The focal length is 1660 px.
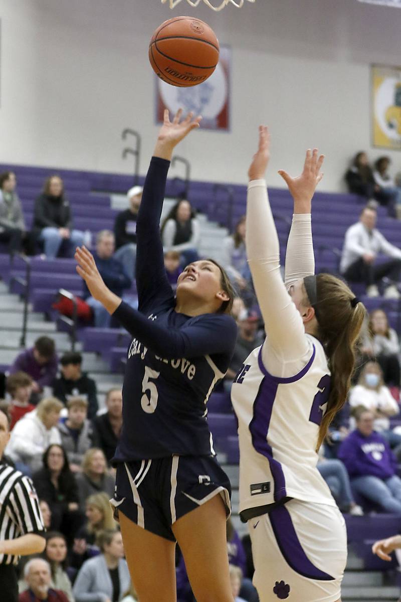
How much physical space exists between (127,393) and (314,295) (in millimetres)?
813

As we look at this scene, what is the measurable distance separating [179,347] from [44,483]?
7202mm

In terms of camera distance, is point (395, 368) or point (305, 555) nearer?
point (305, 555)

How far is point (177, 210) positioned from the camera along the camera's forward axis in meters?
20.4

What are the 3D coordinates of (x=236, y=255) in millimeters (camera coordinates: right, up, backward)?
(438, 555, -20244)

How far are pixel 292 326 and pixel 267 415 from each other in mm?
362

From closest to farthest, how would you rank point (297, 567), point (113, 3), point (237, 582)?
point (297, 567), point (237, 582), point (113, 3)

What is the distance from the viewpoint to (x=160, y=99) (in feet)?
92.2

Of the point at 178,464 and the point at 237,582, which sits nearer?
the point at 178,464

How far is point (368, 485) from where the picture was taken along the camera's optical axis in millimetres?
15237

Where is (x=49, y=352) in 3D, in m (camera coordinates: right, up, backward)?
(-1.38, -0.48, -15.17)

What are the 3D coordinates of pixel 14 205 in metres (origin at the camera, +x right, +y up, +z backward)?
(-2.25, 1.15, -19.98)

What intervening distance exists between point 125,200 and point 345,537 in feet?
65.7

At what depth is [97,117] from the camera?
27.3m

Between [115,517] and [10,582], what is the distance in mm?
768

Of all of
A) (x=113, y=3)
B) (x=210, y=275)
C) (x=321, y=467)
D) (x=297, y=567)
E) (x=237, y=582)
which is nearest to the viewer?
(x=297, y=567)

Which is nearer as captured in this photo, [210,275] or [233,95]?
[210,275]

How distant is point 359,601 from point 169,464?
884 cm

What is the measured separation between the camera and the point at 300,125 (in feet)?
98.3

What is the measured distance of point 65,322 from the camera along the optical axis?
1740 centimetres

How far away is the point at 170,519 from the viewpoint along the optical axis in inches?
225

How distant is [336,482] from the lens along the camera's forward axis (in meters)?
14.6

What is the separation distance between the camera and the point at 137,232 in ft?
20.5
